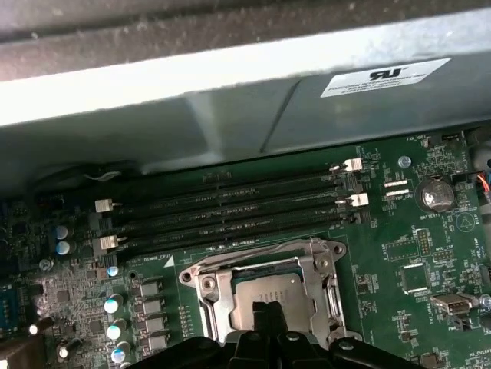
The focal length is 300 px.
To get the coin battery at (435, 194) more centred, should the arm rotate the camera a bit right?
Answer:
Yes
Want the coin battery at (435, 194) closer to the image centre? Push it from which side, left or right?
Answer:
Right
